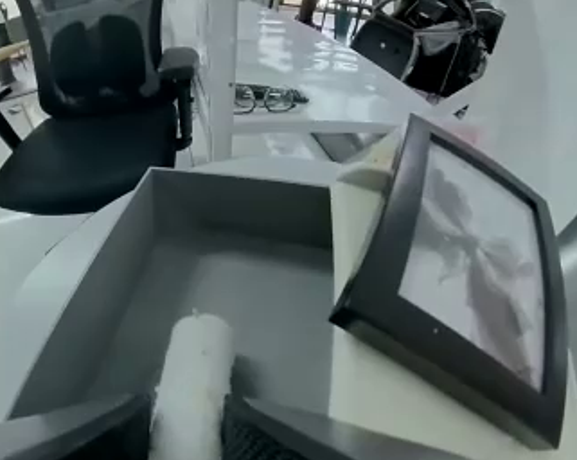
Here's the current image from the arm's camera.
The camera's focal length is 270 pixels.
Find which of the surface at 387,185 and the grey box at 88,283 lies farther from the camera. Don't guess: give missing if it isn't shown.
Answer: the surface at 387,185
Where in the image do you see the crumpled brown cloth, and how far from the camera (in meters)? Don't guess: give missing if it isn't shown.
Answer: missing
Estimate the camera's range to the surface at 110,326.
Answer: 0.127 meters
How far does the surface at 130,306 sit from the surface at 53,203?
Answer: 0.537 meters
